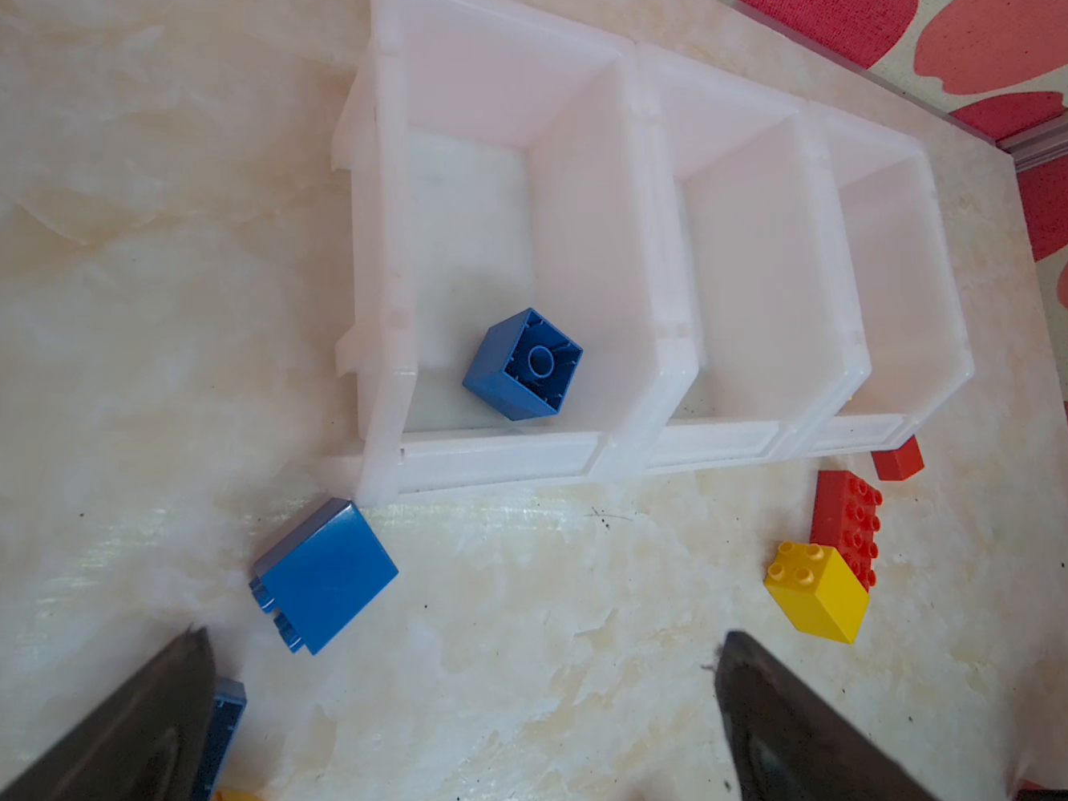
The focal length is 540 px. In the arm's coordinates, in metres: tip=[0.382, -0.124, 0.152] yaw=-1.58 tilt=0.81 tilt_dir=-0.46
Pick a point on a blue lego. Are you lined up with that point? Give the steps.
Blue lego: pixel (524, 366)
Spot straight below the gripper: (330, 576)
Error right in the image ≈ 0.076 m
Error up in the image ≈ 0.076 m
Image right, in the arm's axes = (cos(yaw), sin(yaw)) = (cos(-1.58), sin(-1.58)) = (-0.009, -1.000)
Image up, in the arm's axes = (-sin(yaw), cos(yaw)) = (1.000, -0.009)
Move = error right * image right + error up * image up = 0.076 * (-0.009, -1.000) + 0.076 * (1.000, -0.009) = (0.075, -0.077) m
Target = tip + move = (0.382, -0.124) + (0.075, -0.077) = (0.457, -0.201) m
Length of the move = sqrt(0.075^2 + (-0.077)^2) = 0.107 m
Lined up (within 0.02 m)? 0.107 >= 0.02, so no
